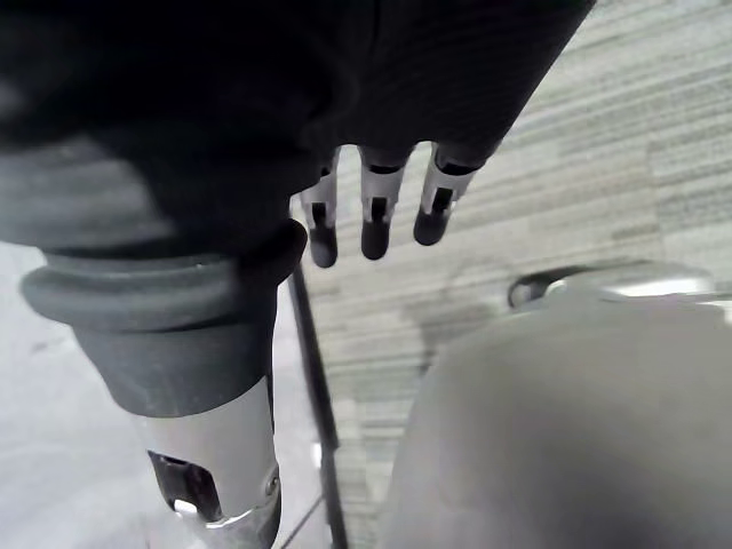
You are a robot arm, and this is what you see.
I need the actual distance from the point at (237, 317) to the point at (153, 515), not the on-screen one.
414 mm.
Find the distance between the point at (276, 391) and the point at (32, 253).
358 mm.
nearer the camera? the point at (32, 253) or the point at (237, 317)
The point at (237, 317).
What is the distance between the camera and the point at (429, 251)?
572 mm.
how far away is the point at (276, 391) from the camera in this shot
554 mm.
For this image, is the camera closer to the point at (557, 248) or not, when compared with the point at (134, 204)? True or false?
False.
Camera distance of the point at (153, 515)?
350 mm.
